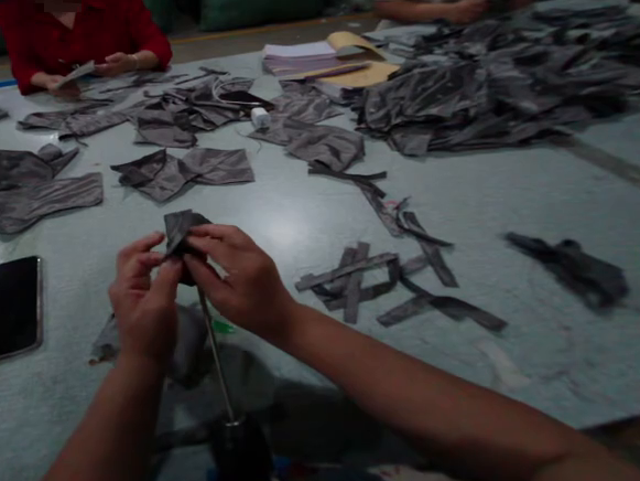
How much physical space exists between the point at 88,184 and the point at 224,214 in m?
0.274

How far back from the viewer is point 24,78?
26.19 inches

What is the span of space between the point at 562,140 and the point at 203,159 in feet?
2.067

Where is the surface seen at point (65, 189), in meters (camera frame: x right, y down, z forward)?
(-0.439, -0.102, 0.495)

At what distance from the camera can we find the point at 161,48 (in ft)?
2.678

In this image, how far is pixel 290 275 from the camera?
47.2cm

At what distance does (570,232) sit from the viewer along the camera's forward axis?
0.581 m

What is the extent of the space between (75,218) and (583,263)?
0.657 m

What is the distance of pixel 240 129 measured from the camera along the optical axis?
677mm

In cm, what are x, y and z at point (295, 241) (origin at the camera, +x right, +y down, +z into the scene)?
(-3.4, 0.2, 50.6)

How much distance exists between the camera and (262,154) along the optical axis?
0.628m

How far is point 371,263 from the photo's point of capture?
496 mm

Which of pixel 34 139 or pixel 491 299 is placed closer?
pixel 491 299

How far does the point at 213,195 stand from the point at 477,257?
1.200 ft

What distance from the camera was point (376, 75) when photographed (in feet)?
2.774

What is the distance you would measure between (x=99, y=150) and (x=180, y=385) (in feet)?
1.830

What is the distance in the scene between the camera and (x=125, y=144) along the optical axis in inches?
23.81

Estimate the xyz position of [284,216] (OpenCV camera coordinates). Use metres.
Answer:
(-0.050, -0.045, 0.533)

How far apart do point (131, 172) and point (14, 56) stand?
2.517 ft
